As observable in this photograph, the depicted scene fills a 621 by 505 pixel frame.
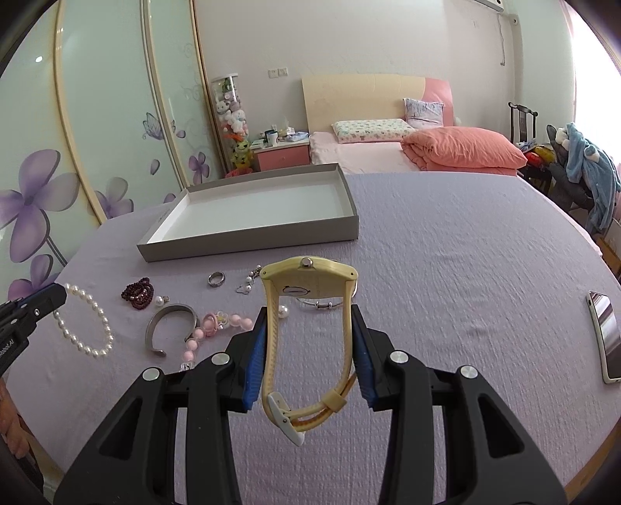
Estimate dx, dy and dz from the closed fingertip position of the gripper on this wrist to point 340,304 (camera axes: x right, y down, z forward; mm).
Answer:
(29, 13, 95)

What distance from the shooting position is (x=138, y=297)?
0.252 m

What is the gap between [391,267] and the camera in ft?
0.834

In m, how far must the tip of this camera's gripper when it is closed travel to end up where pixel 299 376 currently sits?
0.077

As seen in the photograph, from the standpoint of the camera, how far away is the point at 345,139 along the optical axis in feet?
5.483

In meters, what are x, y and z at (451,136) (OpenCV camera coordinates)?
(0.768, -0.624, 1.022)

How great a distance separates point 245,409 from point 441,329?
0.186m

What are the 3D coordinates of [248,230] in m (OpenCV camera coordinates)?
(-0.074, -0.026, 0.284)

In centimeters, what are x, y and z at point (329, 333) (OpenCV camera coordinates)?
(1.7, 7.1, 20.2)

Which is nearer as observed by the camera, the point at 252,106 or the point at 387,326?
the point at 387,326

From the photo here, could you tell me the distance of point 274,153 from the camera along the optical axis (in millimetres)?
1878

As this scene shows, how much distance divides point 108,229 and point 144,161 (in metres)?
0.842

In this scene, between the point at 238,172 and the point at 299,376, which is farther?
the point at 238,172

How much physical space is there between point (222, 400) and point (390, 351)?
6.1cm

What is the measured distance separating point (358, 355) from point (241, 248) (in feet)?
0.803

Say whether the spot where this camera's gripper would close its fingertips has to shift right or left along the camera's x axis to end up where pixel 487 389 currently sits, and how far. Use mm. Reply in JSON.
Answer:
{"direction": "right", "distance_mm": 56}

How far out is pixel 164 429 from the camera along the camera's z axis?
0.156ft

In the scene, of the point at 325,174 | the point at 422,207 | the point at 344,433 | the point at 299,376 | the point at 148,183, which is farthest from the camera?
the point at 148,183

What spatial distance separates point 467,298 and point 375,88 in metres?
2.237

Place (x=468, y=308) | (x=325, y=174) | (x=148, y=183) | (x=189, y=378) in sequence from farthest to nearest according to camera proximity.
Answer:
(x=148, y=183) > (x=325, y=174) > (x=468, y=308) > (x=189, y=378)

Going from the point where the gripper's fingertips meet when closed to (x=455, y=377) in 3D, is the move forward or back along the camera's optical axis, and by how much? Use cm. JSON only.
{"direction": "back", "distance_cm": 6.6}

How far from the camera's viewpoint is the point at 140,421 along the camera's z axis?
0.042 metres

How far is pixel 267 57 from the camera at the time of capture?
160.7 centimetres

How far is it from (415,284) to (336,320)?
3.66 inches

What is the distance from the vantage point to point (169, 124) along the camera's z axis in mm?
1205

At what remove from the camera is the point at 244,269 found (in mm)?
280
